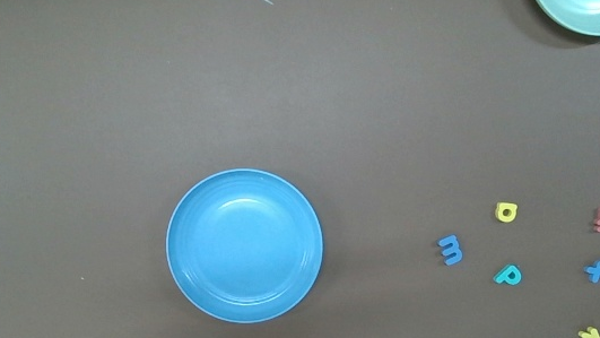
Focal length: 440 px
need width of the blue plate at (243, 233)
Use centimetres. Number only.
19.6
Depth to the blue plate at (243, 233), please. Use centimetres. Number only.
56.9
